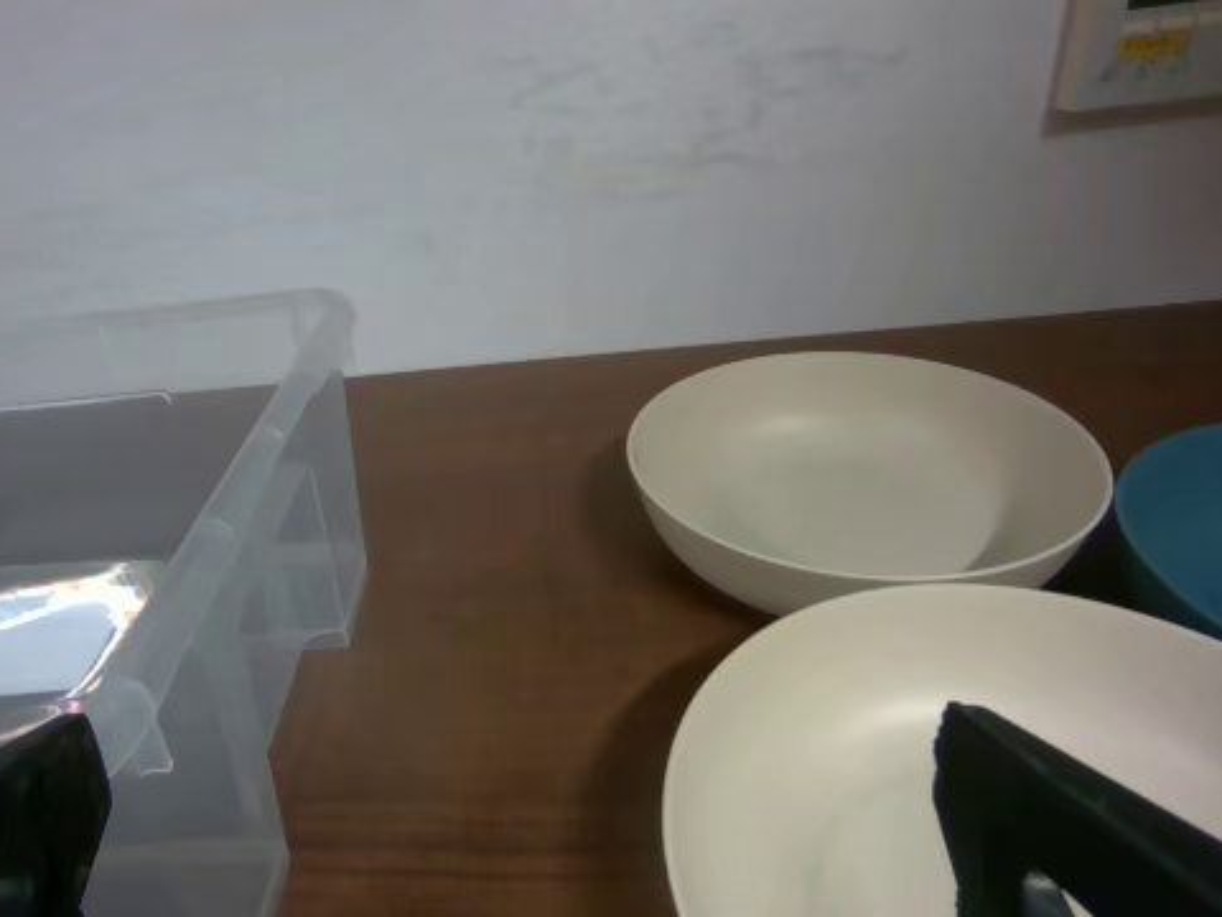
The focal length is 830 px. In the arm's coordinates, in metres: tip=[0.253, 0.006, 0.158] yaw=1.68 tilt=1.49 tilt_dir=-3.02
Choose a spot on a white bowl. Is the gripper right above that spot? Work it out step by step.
White bowl: at (849, 472)
Going straight down, the gripper lands: below the picture
Offset right in the picture ≈ 0.166 m
Offset up in the picture ≈ 0.315 m
Picture right, in the arm's axes = (cos(yaw), sin(yaw)) = (cos(1.68), sin(1.68)) = (-0.109, 0.994)
Picture up, in the arm's axes = (-sin(yaw), cos(yaw)) = (-0.994, -0.109)
Move = offset right * picture right + offset up * picture up = 0.166 * (-0.109, 0.994) + 0.315 * (-0.994, -0.109) = (-0.331, 0.131) m
New position = tip + move = (0.253, 0.006) + (-0.331, 0.131) = (-0.078, 0.137) m
Distance to move = sqrt((-0.331)^2 + 0.131^2) = 0.356 m
Lined up (within 0.02 m)? 0.356 >= 0.02, so no
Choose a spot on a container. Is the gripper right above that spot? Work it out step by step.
Container: at (44, 536)
Going straight down, the gripper lands: below the picture
Offset right in the picture ≈ -0.263 m
Offset up in the picture ≈ 0.292 m
Picture right, in the arm's axes = (cos(yaw), sin(yaw)) = (cos(1.68), sin(1.68)) = (-0.109, 0.994)
Picture up, in the arm's axes = (-sin(yaw), cos(yaw)) = (-0.994, -0.109)
Move = offset right * picture right + offset up * picture up = -0.263 * (-0.109, 0.994) + 0.292 * (-0.994, -0.109) = (-0.262, -0.293) m
New position = tip + move = (0.253, 0.006) + (-0.262, -0.293) = (-0.009, -0.287) m
Distance to move = sqrt((-0.262)^2 + (-0.293)^2) = 0.393 m
Lined up (within 0.02 m)? 0.393 >= 0.02, so no
